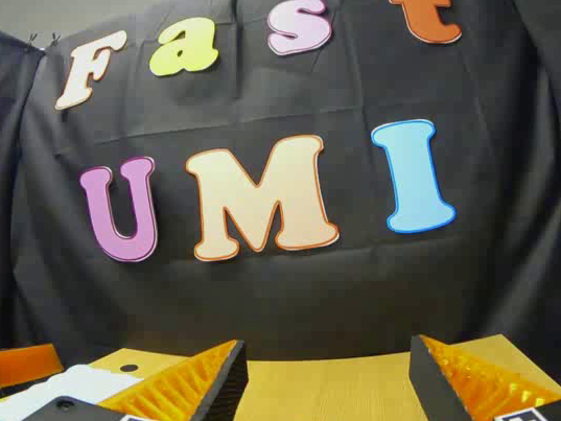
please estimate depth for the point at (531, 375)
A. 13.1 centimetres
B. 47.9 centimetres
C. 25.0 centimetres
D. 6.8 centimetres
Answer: B.
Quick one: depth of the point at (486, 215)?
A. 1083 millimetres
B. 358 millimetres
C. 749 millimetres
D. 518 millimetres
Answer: C.
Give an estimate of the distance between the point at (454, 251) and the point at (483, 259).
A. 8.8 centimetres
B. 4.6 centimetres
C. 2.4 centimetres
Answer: A.
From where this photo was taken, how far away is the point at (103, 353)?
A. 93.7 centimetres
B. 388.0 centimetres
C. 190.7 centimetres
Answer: A.
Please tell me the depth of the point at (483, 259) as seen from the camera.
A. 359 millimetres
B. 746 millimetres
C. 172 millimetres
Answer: B.
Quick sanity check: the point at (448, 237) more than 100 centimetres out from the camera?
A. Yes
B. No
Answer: B.
